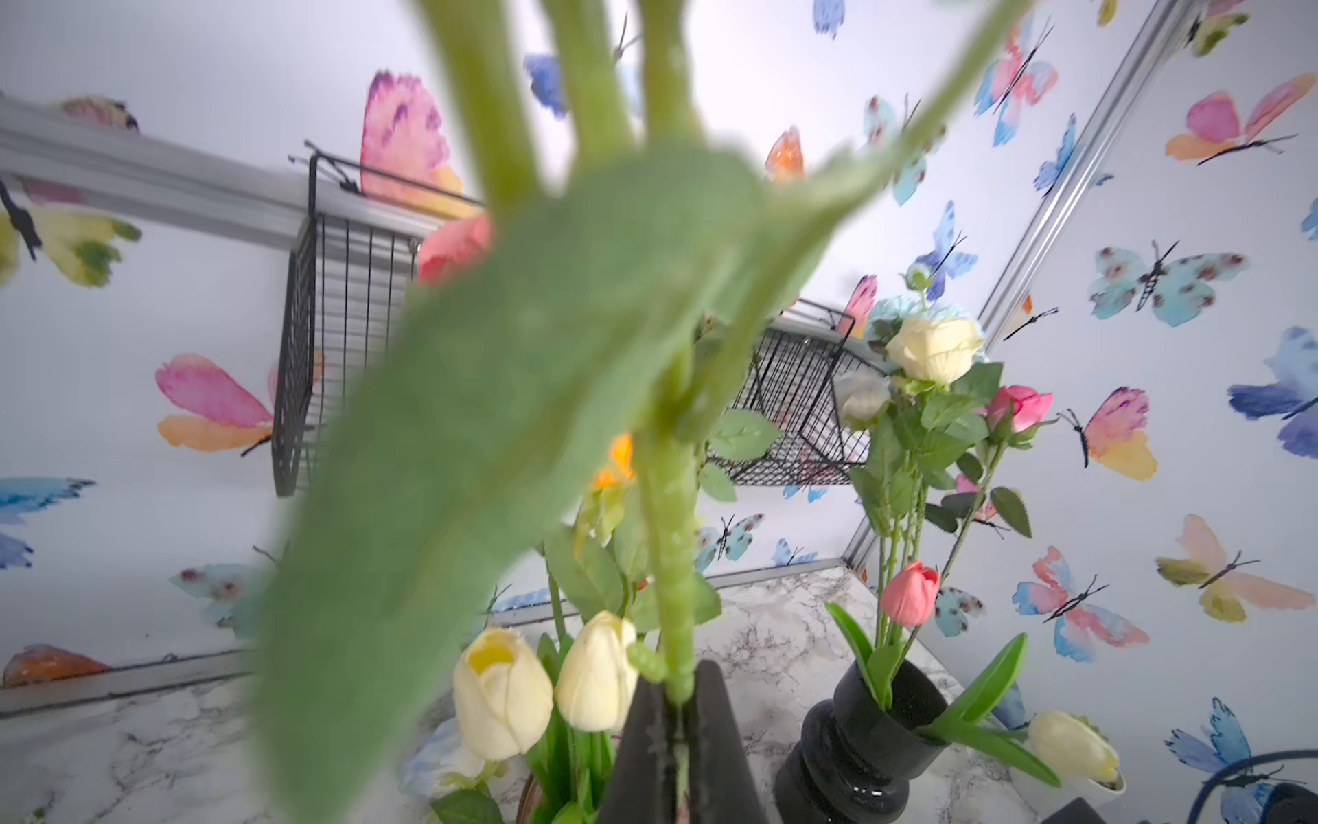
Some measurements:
[INFO] the cream tulip seen at (501, 679)_width: 0.03 m.
[INFO] depth order the cream tulip seen at (501, 679) vs the green stem seen at (505, 156) - farther: The cream tulip.
